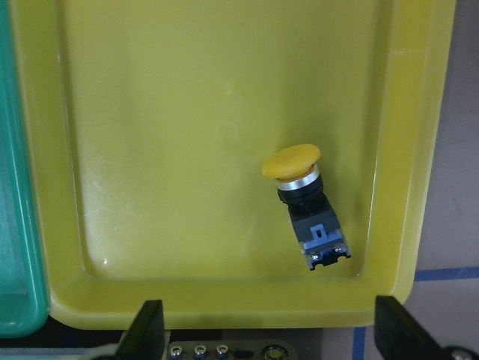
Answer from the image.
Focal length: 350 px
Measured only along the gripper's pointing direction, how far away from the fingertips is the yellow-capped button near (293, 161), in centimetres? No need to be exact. 6 cm
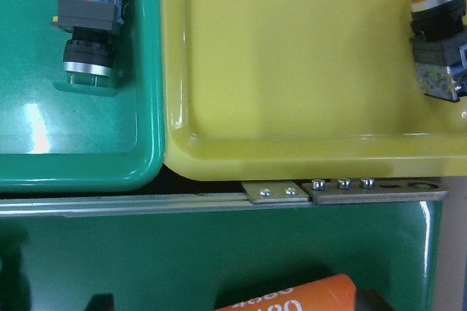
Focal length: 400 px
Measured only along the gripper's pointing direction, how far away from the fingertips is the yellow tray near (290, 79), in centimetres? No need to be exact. 12 cm
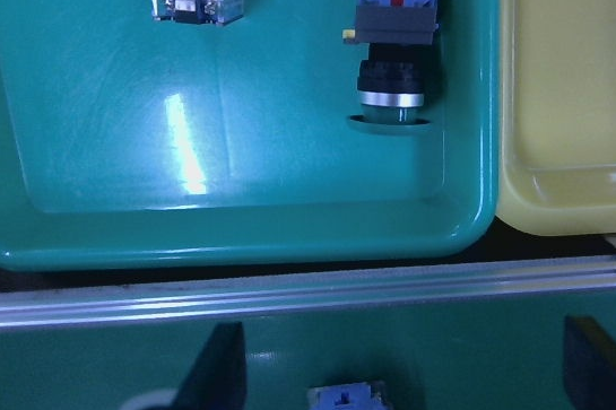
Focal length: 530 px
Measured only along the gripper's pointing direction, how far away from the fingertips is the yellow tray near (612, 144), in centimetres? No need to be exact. 11 cm
